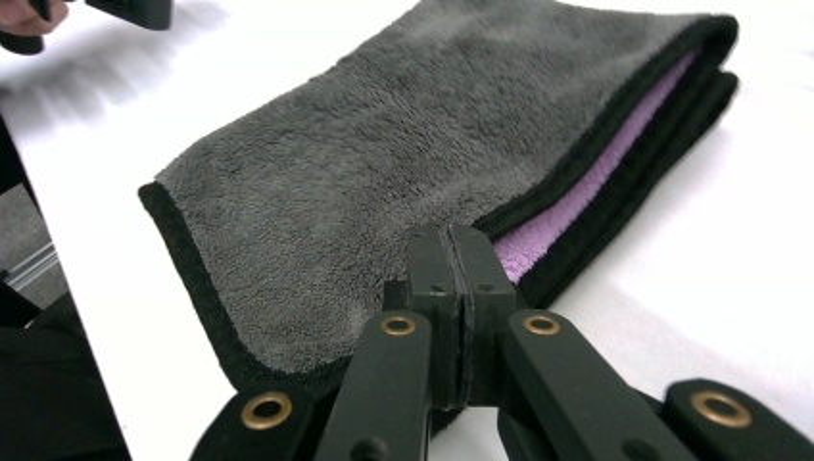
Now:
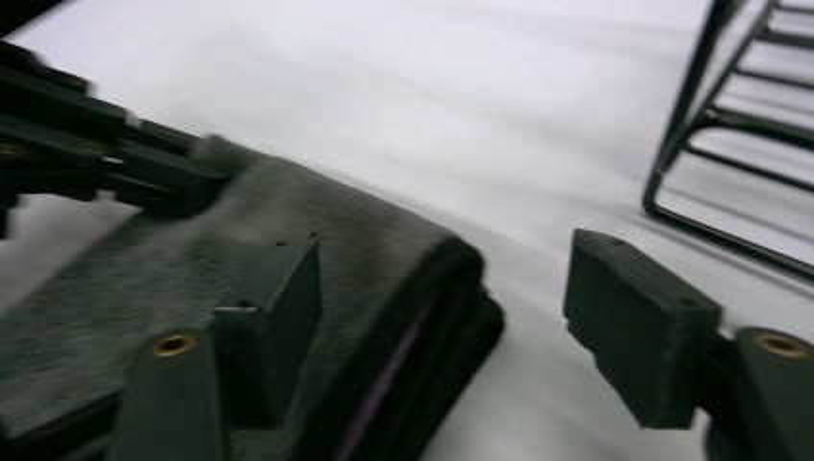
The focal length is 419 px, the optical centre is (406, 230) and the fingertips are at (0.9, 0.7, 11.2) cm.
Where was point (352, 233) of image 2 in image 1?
[604, 31]
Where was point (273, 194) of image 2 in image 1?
[528, 11]
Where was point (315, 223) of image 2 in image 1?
[570, 28]
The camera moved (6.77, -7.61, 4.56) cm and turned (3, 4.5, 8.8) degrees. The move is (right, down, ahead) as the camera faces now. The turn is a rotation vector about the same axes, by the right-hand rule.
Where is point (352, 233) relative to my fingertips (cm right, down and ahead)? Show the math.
Same point in image 1: (604, 31)
Lens distortion: small
Corrected for the turn = (604, 31) rotated by (-3, -4.5, -8.8) degrees = (532, 39)
Shift in y = 39 - 233 = -194 px
Pixels from centre = 39 - 230 = -191 px
Depth = (focal length * move down - pixels from centre * move ahead) / shift = (419 * (-7.61) - (-191) * 4.56) / (-194) = (-3188.59 - (-870.96)) / (-194) = -2317.63 / (-194) = 11.9 cm
Right of the camera = (x - centre x) * depth / focal length = (352 - 406) * 11.9 / 419 = -1.5 cm
Down from the camera = (y - centre y) * depth / focal length = (233 - 230) * 11.9 / 419 = 0.1 cm
From the fingertips = (right, down, depth) - fingertips = (-1.5, 0.1, 11.9) - (0.9, 0.7, 11.2) = (-2.4, -0.6, 0.7) cm
Between the fingers? maybe
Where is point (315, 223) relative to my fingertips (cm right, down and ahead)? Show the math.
Same point in image 1: (570, 28)
Lens distortion: small
Corrected for the turn = (570, 28) rotated by (-3, -4.5, -8.8) degrees = (501, 40)
Shift in x = 501 - 315 = 186 px
Pixels from centre = 501 - 406 = 95 px
Depth = (focal length * move right - pixels from centre * move ahead) / shift = (419 * 6.77 - 95 * 4.56) / 186 = (2836.63 - 433.2) / 186 = 2403.43 / 186 = 12.9 cm
Right of the camera = (x - centre x) * depth / focal length = (315 - 406) * 12.9 / 419 = -2.8 cm
Down from the camera = (y - centre y) * depth / focal length = (223 - 230) * 12.9 / 419 = -0.2 cm
From the fingertips = (right, down, depth) - fingertips = (-2.8, -0.2, 12.9) - (0.9, 0.7, 11.2) = (-3.7, -0.9, 1.7) cm
Between the fingers? no
